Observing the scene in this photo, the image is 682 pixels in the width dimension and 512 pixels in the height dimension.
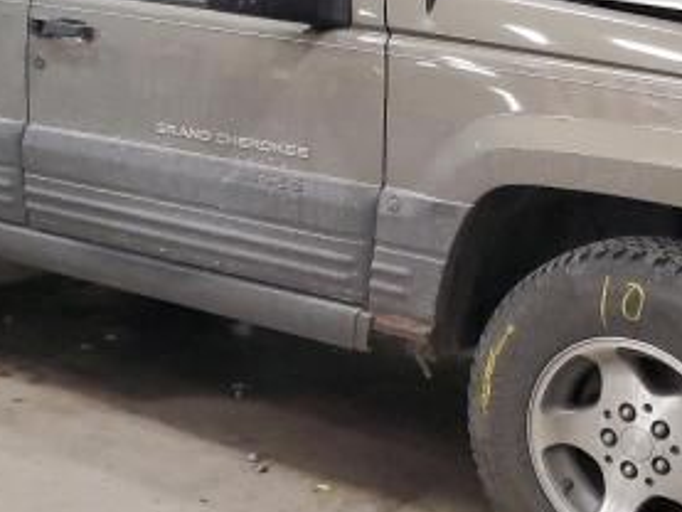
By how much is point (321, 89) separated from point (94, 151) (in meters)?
0.82

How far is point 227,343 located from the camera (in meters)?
4.44

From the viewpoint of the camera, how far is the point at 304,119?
9.60ft

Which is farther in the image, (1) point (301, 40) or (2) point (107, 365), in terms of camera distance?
(2) point (107, 365)

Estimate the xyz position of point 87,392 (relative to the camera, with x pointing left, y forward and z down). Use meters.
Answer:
(0.81, 3.94, 0.43)

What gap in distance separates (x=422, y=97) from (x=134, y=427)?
4.97ft

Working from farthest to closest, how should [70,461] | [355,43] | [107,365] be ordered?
[107,365] > [70,461] > [355,43]

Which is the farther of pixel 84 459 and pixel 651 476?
pixel 84 459

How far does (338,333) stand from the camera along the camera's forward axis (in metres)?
2.96

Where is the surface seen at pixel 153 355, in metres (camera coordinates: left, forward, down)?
(0.66, 4.31, 0.35)

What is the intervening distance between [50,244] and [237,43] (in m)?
0.97

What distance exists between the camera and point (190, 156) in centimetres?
317

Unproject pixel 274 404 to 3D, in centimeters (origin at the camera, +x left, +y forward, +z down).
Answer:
(21, 385, 47)

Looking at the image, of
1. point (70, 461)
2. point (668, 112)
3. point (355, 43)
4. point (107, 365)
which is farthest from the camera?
point (107, 365)

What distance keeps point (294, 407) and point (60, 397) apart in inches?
29.3

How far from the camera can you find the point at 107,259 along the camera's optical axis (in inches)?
136

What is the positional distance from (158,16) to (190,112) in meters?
0.28

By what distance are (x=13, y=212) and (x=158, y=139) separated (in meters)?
0.68

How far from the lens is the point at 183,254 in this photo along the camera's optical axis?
325cm

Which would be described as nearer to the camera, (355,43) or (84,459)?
(355,43)

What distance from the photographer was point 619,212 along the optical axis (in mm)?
2743

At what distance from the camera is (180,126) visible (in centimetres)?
317

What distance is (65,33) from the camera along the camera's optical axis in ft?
11.1
